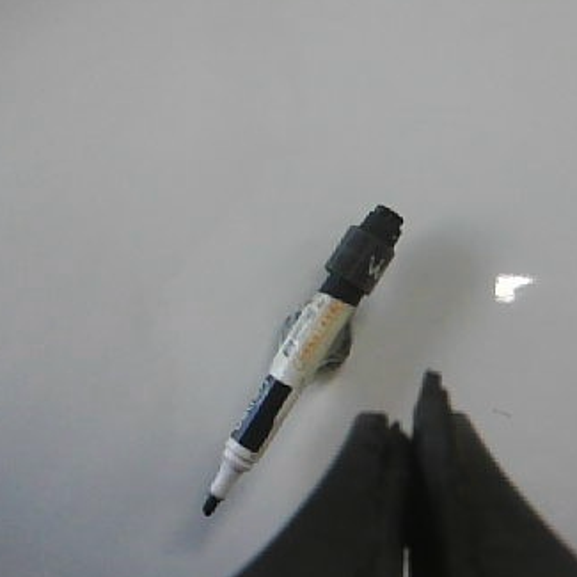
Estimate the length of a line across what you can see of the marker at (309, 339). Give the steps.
Actual size ≈ 13.9 cm
Edges: (202, 511), (391, 210)
Size in the image = sqrt((391 - 202)^2 + (511 - 210)^2) = 355 px
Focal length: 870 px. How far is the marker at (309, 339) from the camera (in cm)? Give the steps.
Depth = focal length * actual size / size in the image = 870 * 13.9 / 355 = 34.1 cm
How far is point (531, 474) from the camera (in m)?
0.359
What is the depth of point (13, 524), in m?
0.362
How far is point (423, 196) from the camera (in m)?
0.372
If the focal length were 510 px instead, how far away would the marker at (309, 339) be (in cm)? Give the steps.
Depth = focal length * actual size / size in the image = 510 * 13.9 / 355 = 20.0 cm
